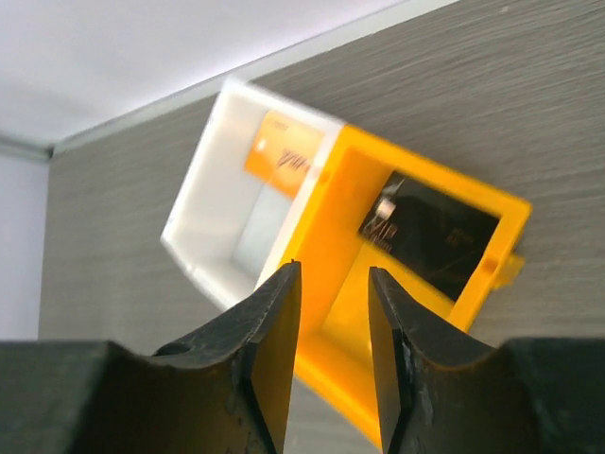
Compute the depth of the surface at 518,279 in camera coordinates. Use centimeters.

I'd say 25.4 cm.

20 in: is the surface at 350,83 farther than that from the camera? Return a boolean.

false

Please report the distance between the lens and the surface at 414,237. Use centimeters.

The surface at 414,237 sits about 27.0 cm away.

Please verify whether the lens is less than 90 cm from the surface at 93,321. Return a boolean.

true

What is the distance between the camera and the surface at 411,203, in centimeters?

The depth is 27.4 cm.

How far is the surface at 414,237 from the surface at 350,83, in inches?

Around 6.1 in, point to point.

